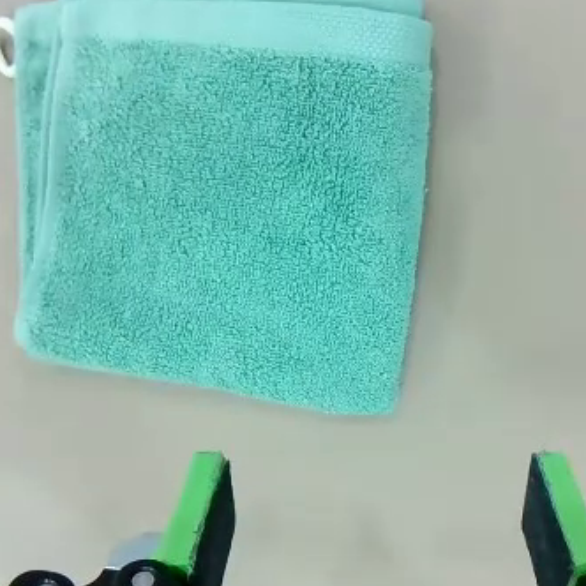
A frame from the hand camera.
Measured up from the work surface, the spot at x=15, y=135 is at 0 mm.
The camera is 266 mm above the work surface.
